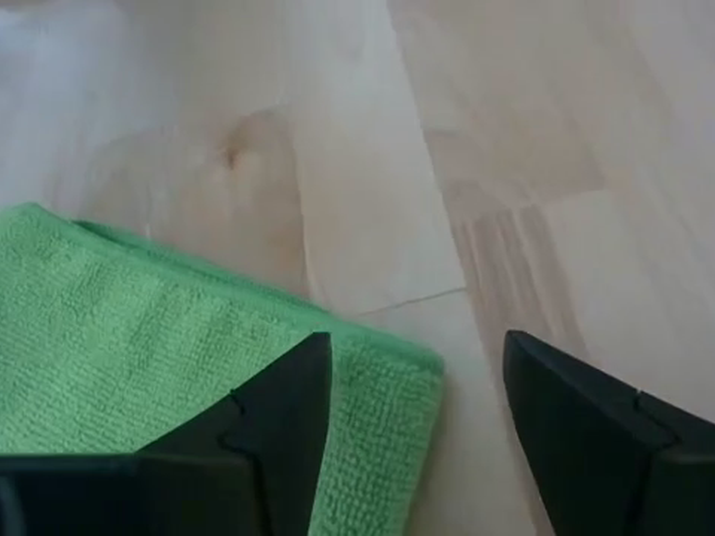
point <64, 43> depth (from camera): 26.9cm
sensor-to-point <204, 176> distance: 19.2cm
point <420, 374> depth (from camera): 12.8cm
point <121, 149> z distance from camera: 21.4cm
